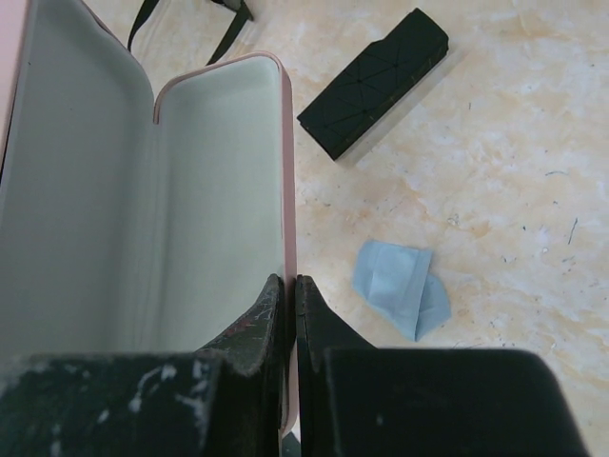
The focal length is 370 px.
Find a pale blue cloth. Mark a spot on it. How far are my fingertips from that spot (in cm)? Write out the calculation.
Where the fingertips would meet: at (295, 282), depth ≈ 14.9 cm
Pale blue cloth: at (392, 278), depth ≈ 36.5 cm
Ahead = object depth - fingertip depth = 36.5 - 14.9 = 21.6 cm
Right of the fingertips ≈ 9.0 cm
Down from the fingertips ≈ 2.6 cm
Total distance = √(ahead² + right² + down²) = √(21.6² + 9.0² + 2.6²) = 23.5 cm
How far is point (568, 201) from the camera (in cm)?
33.6
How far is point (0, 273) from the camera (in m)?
0.117
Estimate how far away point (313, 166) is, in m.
0.415
